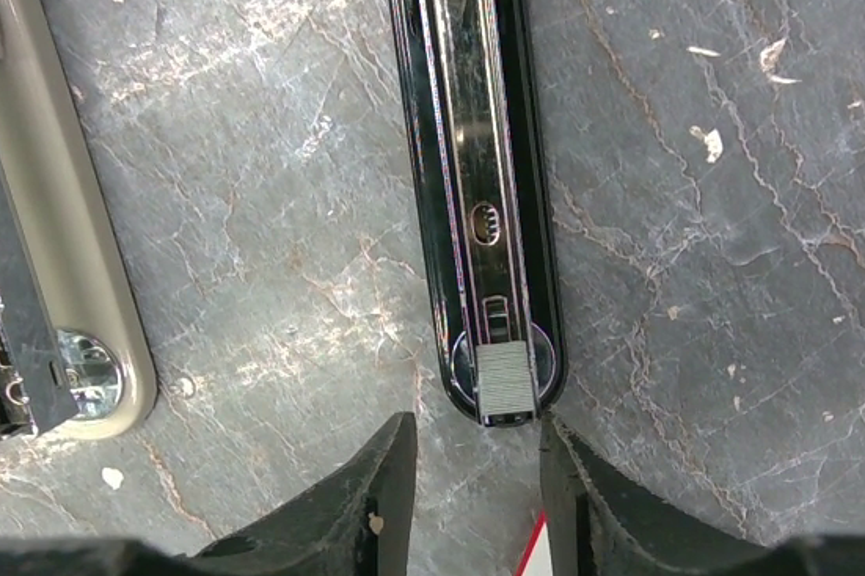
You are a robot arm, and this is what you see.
Question: What's the camera depth reading for the black stapler near (x=485, y=211)? No need to be exact. Write numbers in words.
Answer: Fourteen centimetres

Question: does the tool need to go right to center on the white-and-red card near (x=528, y=564)
Answer: Yep

